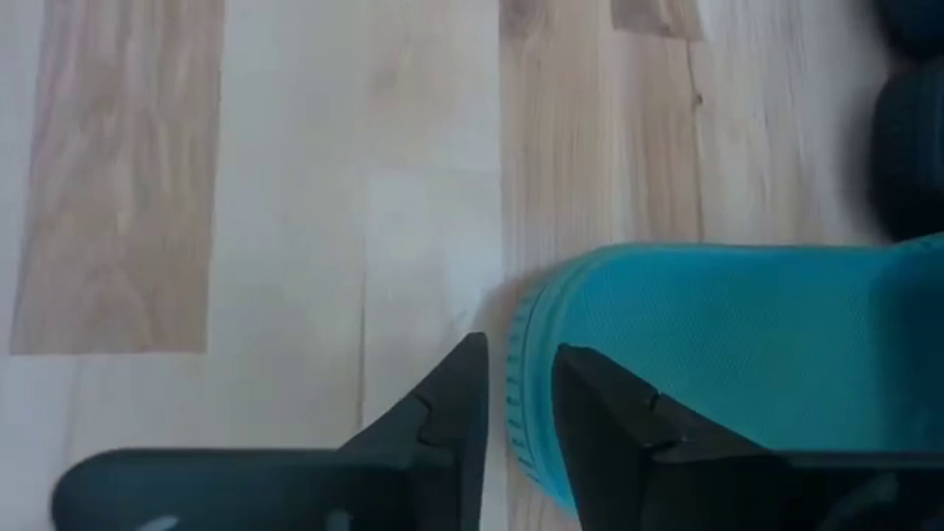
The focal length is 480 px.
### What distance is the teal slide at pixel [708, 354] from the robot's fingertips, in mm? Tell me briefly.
The teal slide at pixel [708, 354] is located 73 mm from the end effector's fingertips.

